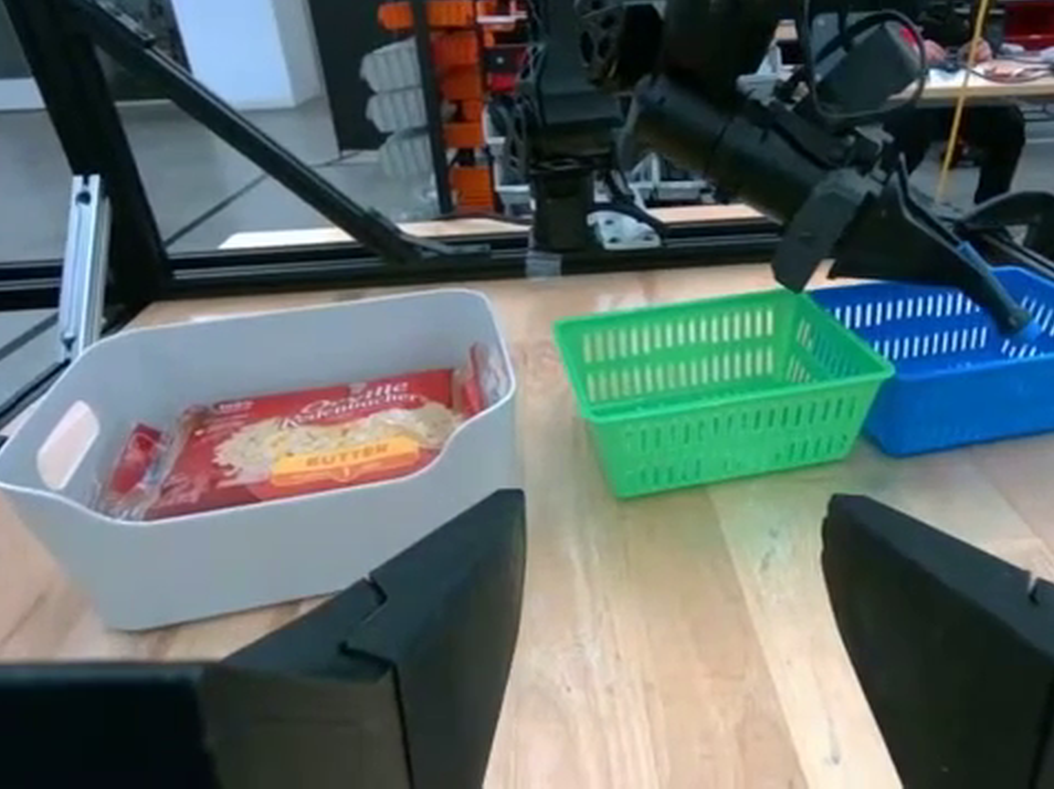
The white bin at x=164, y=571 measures 7.1 inches across.
